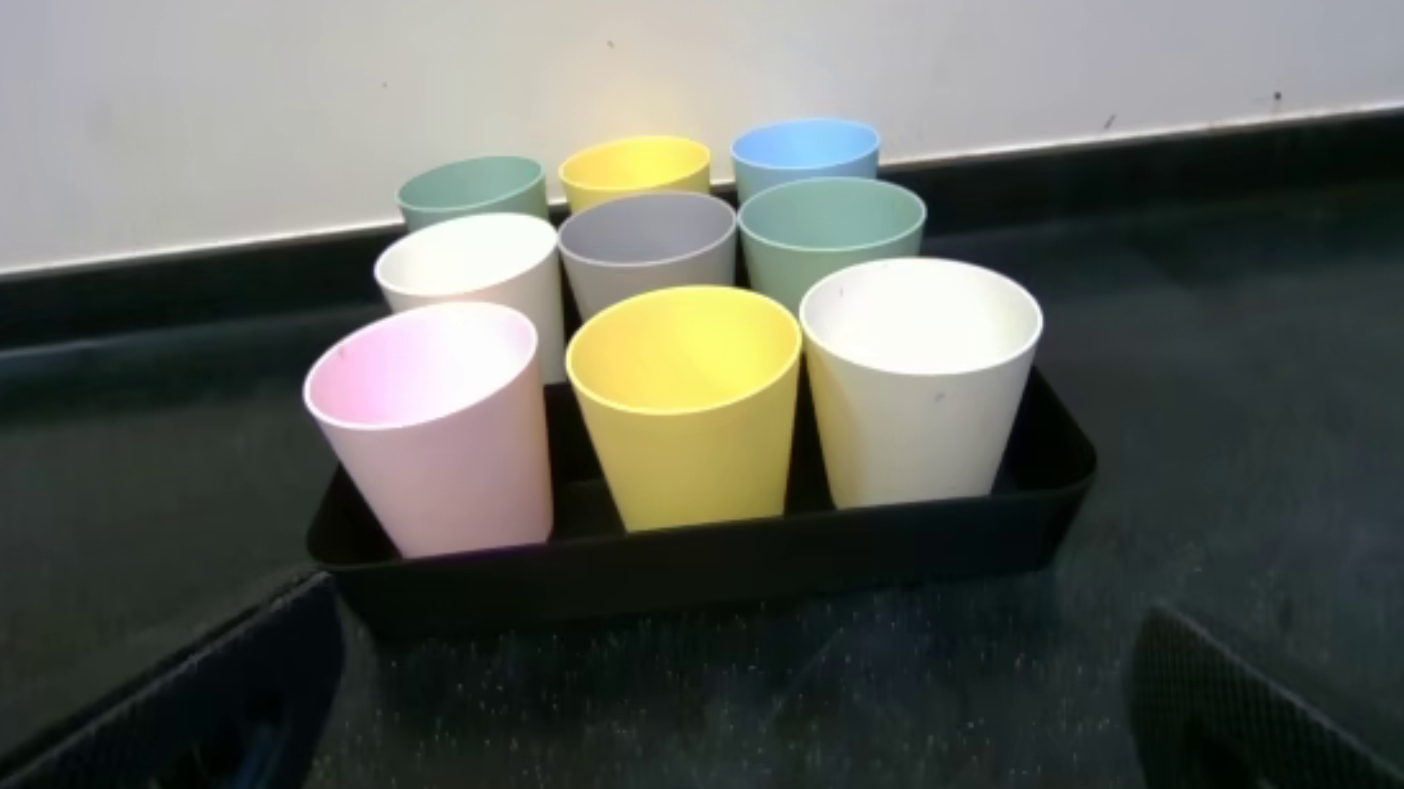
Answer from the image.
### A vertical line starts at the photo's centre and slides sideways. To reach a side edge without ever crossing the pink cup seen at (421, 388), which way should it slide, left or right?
right

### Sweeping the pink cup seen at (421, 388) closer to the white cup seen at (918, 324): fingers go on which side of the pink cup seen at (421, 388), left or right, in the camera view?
left

